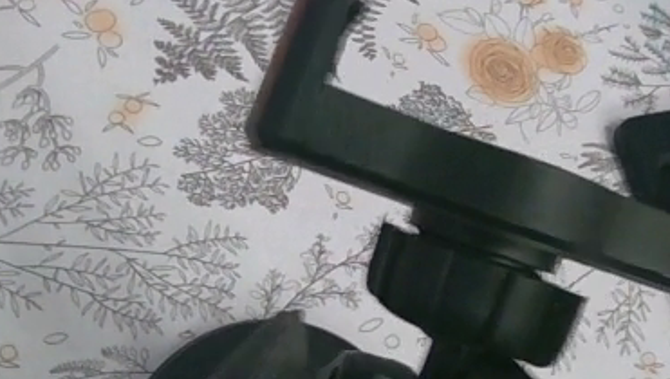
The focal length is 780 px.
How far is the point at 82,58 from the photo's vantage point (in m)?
0.34

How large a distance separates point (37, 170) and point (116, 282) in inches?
2.19

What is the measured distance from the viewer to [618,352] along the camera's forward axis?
0.35 metres

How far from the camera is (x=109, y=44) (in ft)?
1.14

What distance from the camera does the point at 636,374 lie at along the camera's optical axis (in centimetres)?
34.8

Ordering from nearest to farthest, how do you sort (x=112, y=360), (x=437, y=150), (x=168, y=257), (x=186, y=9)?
(x=437, y=150) → (x=112, y=360) → (x=168, y=257) → (x=186, y=9)

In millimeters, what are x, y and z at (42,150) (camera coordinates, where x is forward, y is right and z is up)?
(320, -116, 15)

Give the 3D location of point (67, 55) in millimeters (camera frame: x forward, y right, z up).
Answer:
(340, -112, 56)

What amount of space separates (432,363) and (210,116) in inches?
9.31

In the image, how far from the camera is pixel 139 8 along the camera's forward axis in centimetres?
35.8

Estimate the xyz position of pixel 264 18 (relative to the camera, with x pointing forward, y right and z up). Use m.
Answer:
(0.373, -0.032, 0.080)

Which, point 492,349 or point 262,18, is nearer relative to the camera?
point 492,349

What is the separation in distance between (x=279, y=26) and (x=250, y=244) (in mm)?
111

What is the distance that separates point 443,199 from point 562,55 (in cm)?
33.3

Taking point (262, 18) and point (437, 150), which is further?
point (262, 18)

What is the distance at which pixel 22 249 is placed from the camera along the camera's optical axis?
0.30 metres

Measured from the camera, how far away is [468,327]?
115 mm

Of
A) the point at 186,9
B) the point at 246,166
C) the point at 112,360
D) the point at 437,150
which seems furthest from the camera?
the point at 186,9

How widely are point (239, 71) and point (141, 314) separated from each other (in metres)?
0.12

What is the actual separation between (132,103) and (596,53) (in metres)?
0.25

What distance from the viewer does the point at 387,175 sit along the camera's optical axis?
0.11 meters

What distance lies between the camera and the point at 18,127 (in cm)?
32.2

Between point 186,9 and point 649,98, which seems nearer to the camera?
point 186,9
